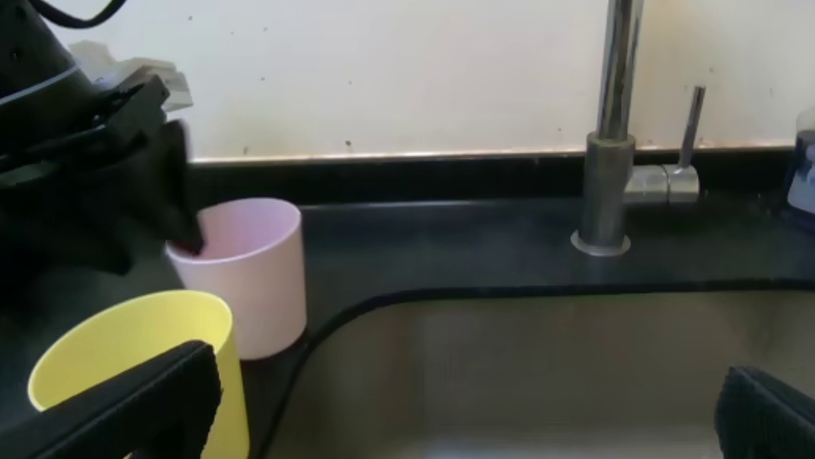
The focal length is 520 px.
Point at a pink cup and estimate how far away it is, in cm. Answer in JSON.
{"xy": [246, 268], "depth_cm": 27.4}
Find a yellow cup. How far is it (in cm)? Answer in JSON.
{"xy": [134, 330], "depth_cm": 24.3}
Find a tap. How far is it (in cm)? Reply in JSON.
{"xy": [621, 185], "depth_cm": 35.5}
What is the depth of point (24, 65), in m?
0.211
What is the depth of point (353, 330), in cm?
32.8
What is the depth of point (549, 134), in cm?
42.8
